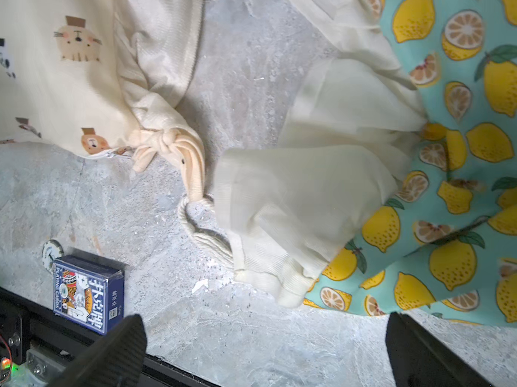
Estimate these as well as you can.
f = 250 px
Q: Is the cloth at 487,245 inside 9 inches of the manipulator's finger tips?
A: yes
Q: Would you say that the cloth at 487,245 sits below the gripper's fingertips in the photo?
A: no
